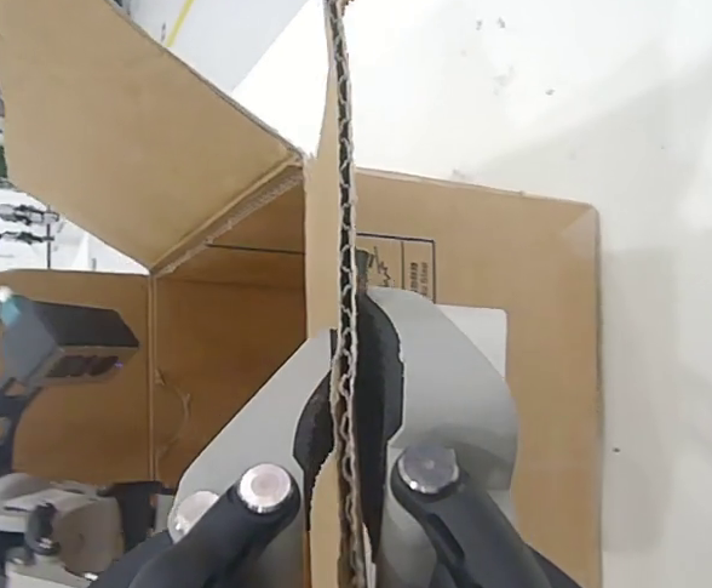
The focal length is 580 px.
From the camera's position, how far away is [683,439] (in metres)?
0.241

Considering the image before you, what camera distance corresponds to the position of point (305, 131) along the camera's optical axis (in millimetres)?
592

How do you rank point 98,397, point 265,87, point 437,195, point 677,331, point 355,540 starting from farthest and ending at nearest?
point 265,87 → point 98,397 → point 677,331 → point 437,195 → point 355,540

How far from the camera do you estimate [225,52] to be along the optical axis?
9.248 feet

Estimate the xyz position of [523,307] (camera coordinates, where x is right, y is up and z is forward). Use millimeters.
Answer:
(64, -6, 230)

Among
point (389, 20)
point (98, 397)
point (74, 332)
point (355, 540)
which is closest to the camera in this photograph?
point (355, 540)

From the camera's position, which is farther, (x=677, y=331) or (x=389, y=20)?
(x=389, y=20)

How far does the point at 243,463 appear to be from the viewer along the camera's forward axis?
91 millimetres

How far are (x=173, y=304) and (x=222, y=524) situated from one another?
0.321 meters

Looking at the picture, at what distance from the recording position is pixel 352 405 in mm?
112

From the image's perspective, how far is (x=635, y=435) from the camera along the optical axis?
0.261 meters

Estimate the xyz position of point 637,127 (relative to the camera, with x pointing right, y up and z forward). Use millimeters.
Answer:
(128, 76, 270)

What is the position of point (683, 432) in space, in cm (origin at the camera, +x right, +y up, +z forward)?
(13.8, -5.9, 24.1)

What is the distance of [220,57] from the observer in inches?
113.51

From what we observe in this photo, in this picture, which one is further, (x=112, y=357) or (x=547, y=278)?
(x=112, y=357)

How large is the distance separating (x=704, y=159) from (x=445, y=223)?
0.120 metres

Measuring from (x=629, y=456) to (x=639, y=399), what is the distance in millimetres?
28

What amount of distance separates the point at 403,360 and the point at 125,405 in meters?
0.318

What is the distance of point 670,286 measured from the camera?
0.822ft

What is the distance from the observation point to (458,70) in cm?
38.6

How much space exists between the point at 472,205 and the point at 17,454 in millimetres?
305

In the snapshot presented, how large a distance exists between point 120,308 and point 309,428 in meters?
0.306

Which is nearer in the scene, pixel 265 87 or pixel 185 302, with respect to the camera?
pixel 185 302
